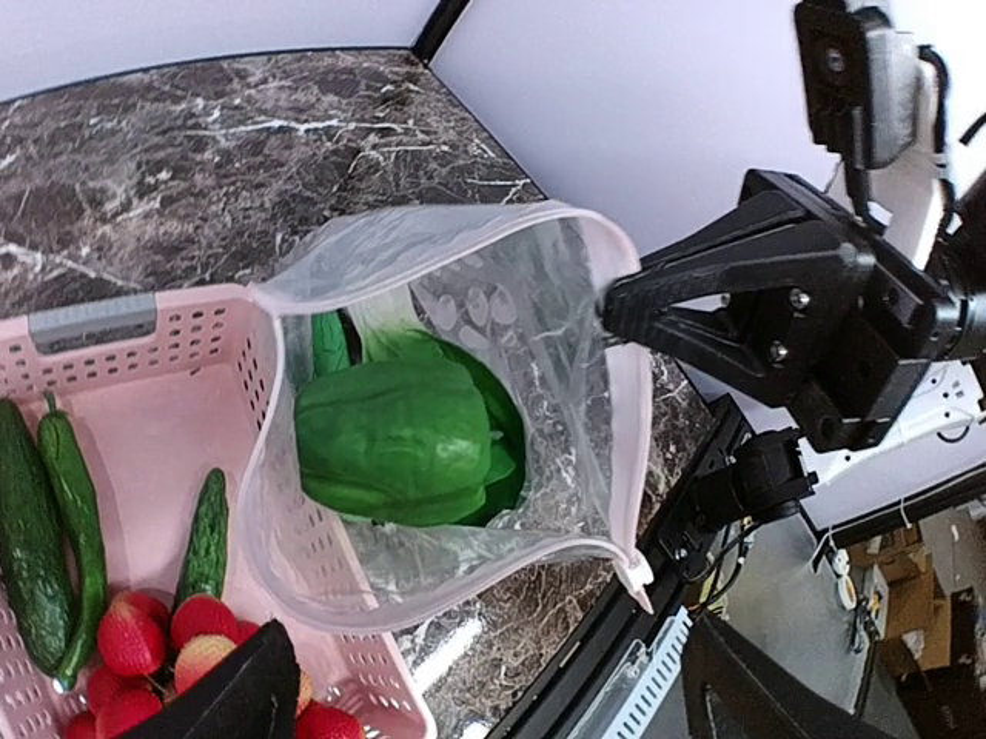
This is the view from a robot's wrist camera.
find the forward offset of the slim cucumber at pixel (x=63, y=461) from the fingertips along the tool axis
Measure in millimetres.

The slim cucumber at pixel (x=63, y=461) is 133 mm ahead.

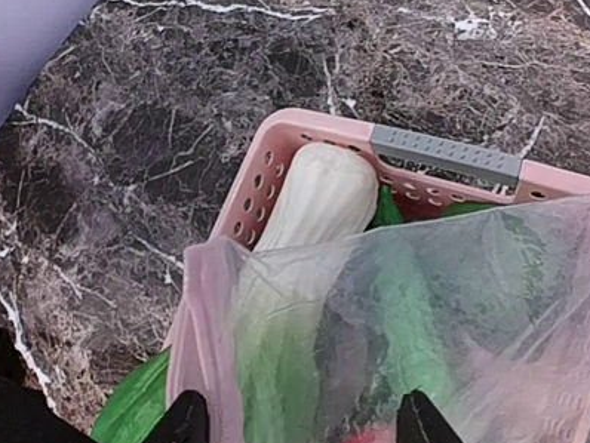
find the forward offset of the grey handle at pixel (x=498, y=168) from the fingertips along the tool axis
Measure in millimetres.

The grey handle at pixel (x=498, y=168) is 149 mm ahead.

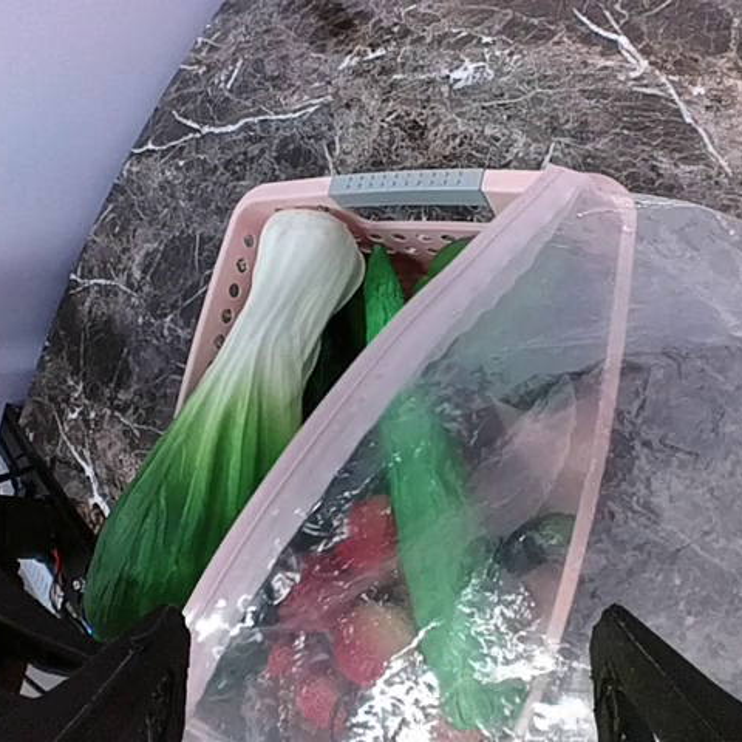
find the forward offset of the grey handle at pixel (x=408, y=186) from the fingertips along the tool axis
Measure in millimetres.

The grey handle at pixel (x=408, y=186) is 178 mm ahead.

